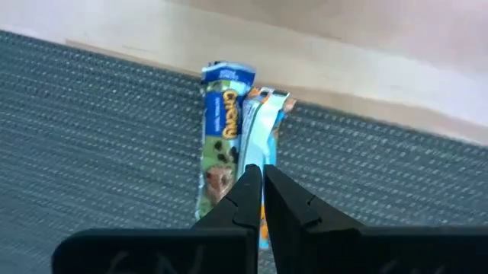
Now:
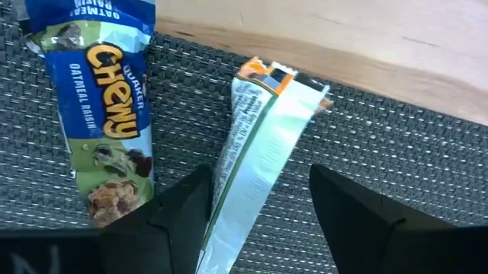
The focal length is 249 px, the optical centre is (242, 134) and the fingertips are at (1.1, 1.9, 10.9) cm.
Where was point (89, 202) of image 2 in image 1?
[207, 174]
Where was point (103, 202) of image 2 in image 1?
[215, 176]
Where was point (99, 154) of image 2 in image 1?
[217, 146]
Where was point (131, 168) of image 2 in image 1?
[231, 157]
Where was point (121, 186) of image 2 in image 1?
[225, 168]
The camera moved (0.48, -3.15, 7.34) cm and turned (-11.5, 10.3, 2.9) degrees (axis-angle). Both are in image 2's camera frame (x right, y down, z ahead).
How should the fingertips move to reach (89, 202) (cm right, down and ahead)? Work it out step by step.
In image 1: (207, 174)
Lens distortion: small
Corrected for the turn = (207, 174) rotated by (11.5, -10.3, -2.9) degrees = (161, 127)
Parallax in y = 127 - 202 = -75 px
Pixels from centre = 127 - 134 = -7 px
Depth = (focal length * move down - pixels from centre * move ahead) / parallax = (249 * (-3.15) - (-7) * 7.34) / (-75) = (-784.35 - (-51.38)) / (-75) = -732.97 / (-75) = 9.8 cm
Right of the camera = (x - centre x) * depth / focal length = (89 - 242) * 9.8 / 249 = -6.0 cm
Down from the camera = (y - centre y) * depth / focal length = (202 - 134) * 9.8 / 249 = 2.7 cm
From the fingertips = (right, down, depth) - fingertips = (-6.0, 2.7, 9.8) - (1.1, 1.9, 10.9) = (-7.1, 0.8, -1.1) cm
Between the fingers? no
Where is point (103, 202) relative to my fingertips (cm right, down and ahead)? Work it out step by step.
In image 1: (215, 176)
Lens distortion: small
Corrected for the turn = (215, 176) rotated by (11.5, -10.3, -2.9) degrees = (170, 129)
Parallax in y = 129 - 202 = -73 px
Pixels from centre = 129 - 134 = -5 px
Depth = (focal length * move down - pixels from centre * move ahead) / parallax = (249 * (-3.15) - (-5) * 7.34) / (-73) = (-784.35 - (-36.7)) / (-73) = -747.65 / (-73) = 10.2 cm
Right of the camera = (x - centre x) * depth / focal length = (103 - 242) * 10.2 / 249 = -5.7 cm
Down from the camera = (y - centre y) * depth / focal length = (202 - 134) * 10.2 / 249 = 2.8 cm
From the fingertips = (right, down, depth) - fingertips = (-5.7, 2.8, 10.2) - (1.1, 1.9, 10.9) = (-6.8, 0.9, -0.7) cm
Between the fingers? no
